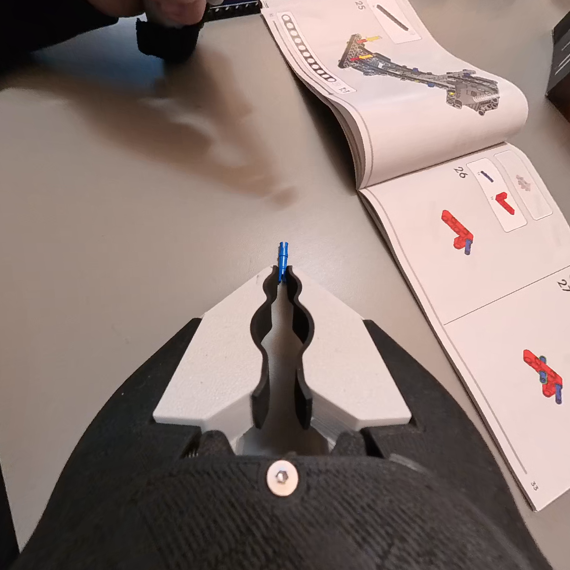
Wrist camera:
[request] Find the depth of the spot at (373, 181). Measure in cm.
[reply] around 17.6 cm
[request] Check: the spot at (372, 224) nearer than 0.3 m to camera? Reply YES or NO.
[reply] YES
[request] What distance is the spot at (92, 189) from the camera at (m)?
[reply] around 0.159 m
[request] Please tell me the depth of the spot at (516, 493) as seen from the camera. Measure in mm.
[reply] around 134 mm
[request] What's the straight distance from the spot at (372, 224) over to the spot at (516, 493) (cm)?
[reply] around 16.2 cm
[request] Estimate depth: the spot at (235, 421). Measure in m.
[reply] around 0.067 m
